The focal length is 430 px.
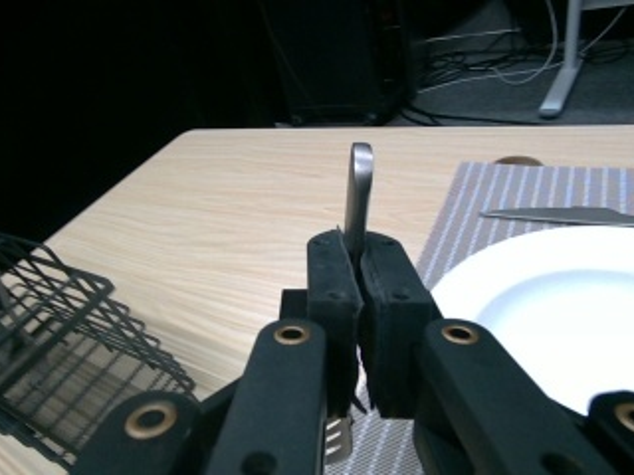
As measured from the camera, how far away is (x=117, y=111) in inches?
54.30

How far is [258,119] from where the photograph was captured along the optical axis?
1776 mm

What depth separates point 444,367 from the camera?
0.064m

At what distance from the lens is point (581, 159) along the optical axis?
0.407 metres

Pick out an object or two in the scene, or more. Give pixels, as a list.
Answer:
- metal fork (361, 194)

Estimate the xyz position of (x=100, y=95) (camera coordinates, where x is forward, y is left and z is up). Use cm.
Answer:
(132.3, 67.6, 44.1)

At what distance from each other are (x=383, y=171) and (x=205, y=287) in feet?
0.757

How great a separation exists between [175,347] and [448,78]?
2.126 meters

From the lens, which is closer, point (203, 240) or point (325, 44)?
point (203, 240)

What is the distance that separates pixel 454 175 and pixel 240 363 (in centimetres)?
27.7

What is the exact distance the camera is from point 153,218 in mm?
545

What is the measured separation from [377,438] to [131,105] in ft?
4.753

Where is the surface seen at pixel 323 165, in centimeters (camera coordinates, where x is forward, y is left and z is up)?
(53.0, -0.8, 8.9)

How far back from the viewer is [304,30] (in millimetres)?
1710

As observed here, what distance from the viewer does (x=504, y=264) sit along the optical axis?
0.956 ft

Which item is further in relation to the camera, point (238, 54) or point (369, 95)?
point (369, 95)

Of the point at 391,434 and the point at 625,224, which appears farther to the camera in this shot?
the point at 625,224

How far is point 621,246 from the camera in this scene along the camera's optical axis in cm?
27.6
